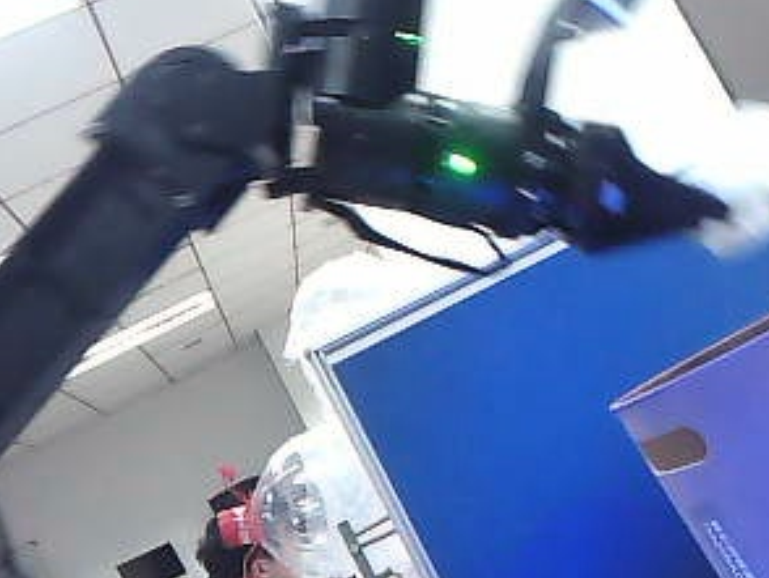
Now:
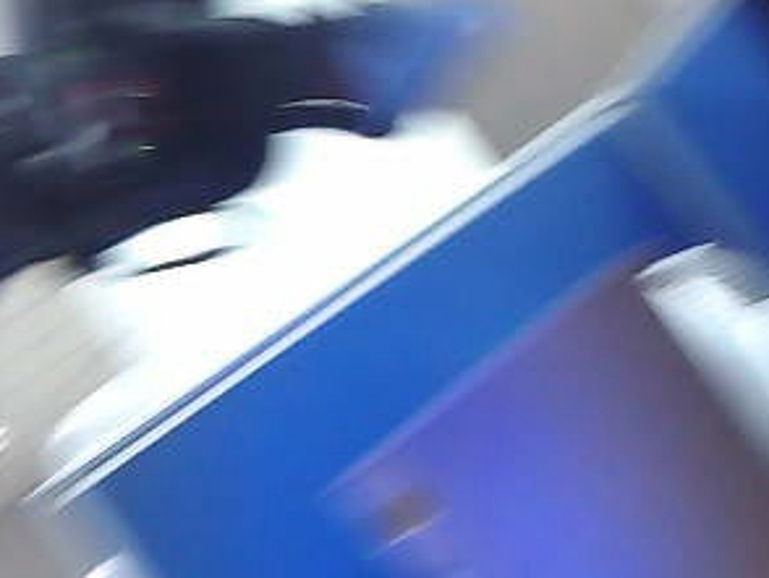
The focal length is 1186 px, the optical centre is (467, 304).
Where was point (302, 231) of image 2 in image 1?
hidden
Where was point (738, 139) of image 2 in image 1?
out of view
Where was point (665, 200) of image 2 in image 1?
out of view
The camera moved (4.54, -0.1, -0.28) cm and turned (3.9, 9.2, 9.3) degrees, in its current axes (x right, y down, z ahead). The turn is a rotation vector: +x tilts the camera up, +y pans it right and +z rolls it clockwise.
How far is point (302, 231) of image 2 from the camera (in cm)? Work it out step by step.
In image 1: hidden, so can't triangulate
Estimated depth ≈ 199.2 cm
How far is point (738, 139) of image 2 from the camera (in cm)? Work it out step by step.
In image 1: out of view, so can't triangulate
Estimated depth ≈ 100.5 cm
